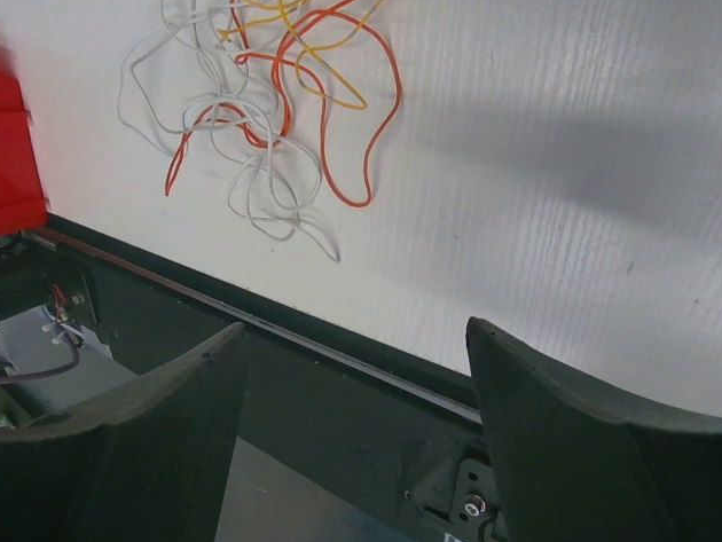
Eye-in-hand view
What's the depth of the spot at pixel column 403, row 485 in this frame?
0.320 metres

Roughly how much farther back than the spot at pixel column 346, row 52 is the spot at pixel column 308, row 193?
0.048 metres

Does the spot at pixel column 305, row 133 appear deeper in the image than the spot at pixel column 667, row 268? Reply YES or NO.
YES

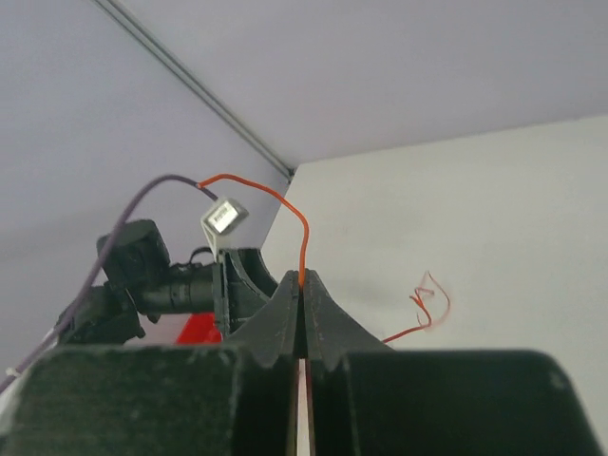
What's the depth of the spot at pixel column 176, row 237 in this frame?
0.925 metres

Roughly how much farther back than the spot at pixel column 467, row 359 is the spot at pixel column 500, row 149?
0.677 metres

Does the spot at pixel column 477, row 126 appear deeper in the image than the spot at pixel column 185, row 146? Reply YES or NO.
NO

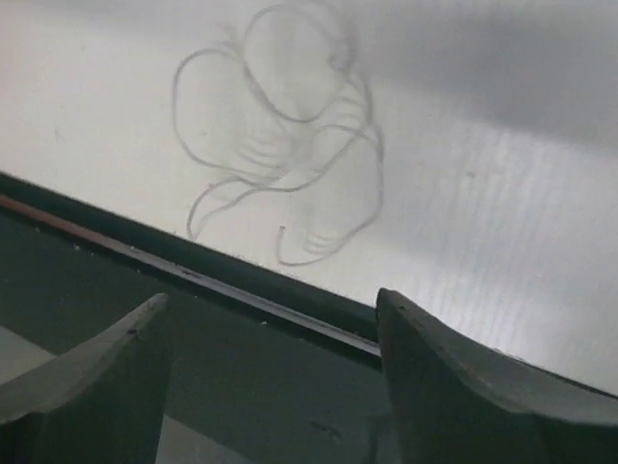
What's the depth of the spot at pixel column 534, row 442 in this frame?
0.059 metres

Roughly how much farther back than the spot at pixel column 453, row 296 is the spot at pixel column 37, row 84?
0.057 metres

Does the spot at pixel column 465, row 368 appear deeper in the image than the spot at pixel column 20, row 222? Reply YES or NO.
NO

